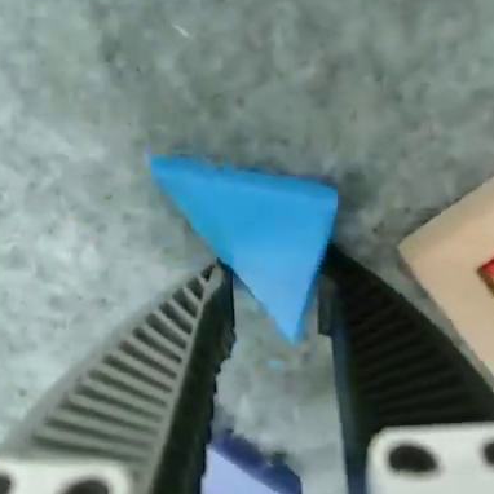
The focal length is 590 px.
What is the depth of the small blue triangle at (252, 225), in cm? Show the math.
Real size ≈ 2.2 cm
Edges: (217, 256), (307, 180)
Apparent size = √((307 - 217)² + (256 - 180)²) = 118 px
Distance from the camera = focal length × real size / apparent size = 590 × 2.2 / 118 = 11.0 cm
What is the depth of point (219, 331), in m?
0.11
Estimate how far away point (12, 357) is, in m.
0.13
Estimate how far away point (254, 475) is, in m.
0.13
